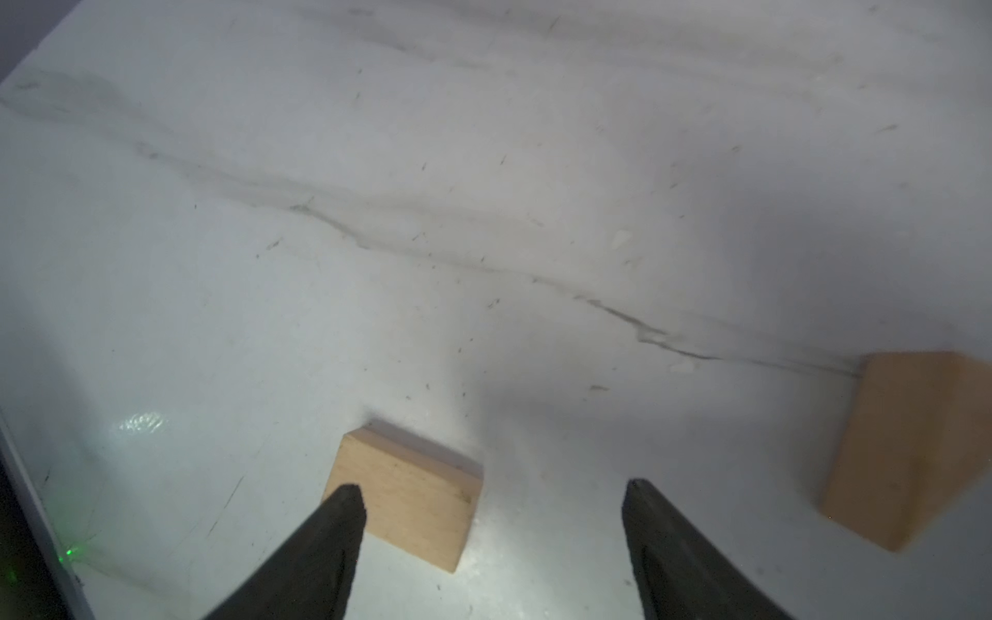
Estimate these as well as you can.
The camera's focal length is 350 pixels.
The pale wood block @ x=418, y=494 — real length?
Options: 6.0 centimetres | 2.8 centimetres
6.0 centimetres
